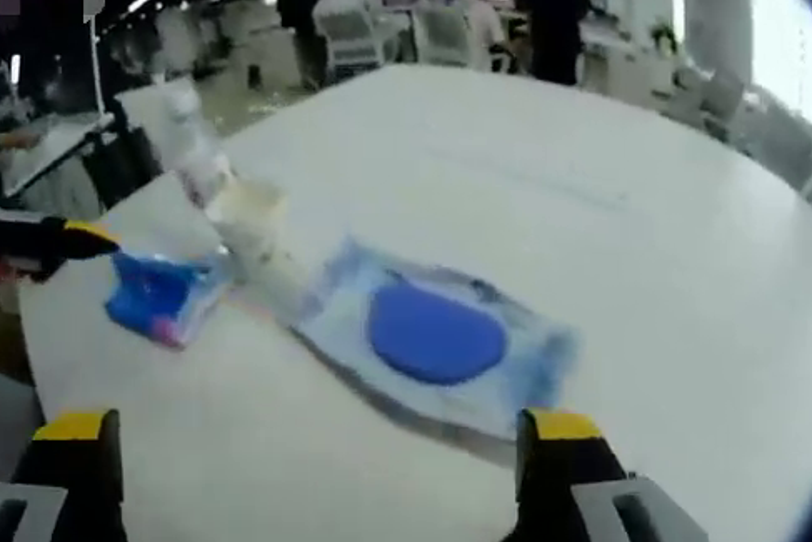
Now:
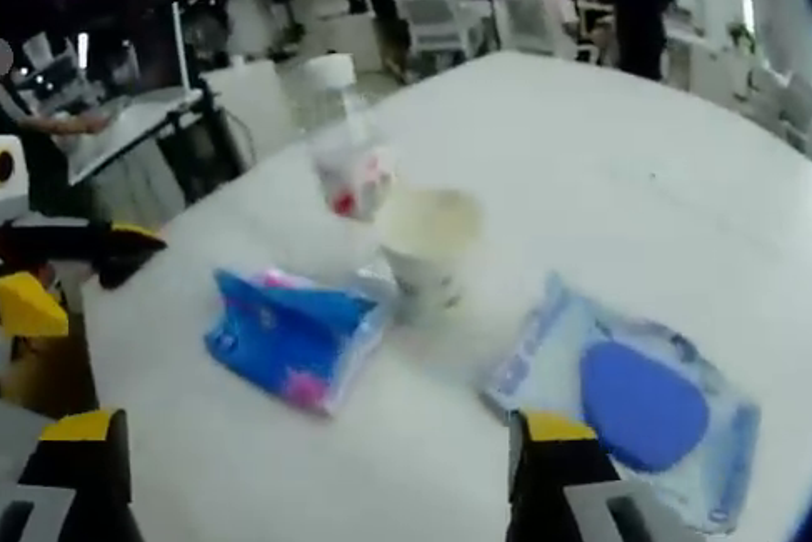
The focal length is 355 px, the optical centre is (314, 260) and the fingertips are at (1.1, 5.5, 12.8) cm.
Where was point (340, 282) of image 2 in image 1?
[203, 259]
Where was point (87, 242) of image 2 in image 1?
[38, 241]
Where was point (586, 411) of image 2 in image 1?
[370, 338]
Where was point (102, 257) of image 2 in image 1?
[51, 257]
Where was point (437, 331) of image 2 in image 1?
[265, 285]
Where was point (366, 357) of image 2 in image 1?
[211, 306]
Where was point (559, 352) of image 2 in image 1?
[352, 294]
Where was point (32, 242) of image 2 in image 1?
out of view
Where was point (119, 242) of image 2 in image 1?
[69, 242]
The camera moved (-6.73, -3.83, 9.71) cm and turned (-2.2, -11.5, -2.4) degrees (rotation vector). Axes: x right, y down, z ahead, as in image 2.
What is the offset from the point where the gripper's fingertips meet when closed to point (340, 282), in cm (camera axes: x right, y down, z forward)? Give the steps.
In image 1: (203, 259)
Lens distortion: too large to triangulate
Depth by eye ≈ 30.3 cm
Right of the camera = (x - centre x) × depth / focal length = (340 - 314) × 30.3 / 355 = 2.2 cm
Down from the camera = (y - centre y) × depth / focal length = (282 - 260) × 30.3 / 355 = 1.9 cm
From the fingertips = (right, down, depth) - fingertips = (2.2, 1.9, 30.3) - (1.1, 5.5, 12.8) = (1.1, -3.6, 17.5) cm
Between the fingers? no
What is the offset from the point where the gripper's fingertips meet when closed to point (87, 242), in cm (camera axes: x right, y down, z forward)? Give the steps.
In image 1: (38, 241)
Lens distortion: too large to triangulate
Depth by eye ≈ 23.5 cm
Right of the camera ≈ -17.7 cm
Down from the camera ≈ -1.4 cm
From the fingertips = (right, down, depth) - fingertips = (-17.7, -1.4, 23.5) - (1.1, 5.5, 12.8) = (-18.8, -6.9, 10.7) cm
Between the fingers? no
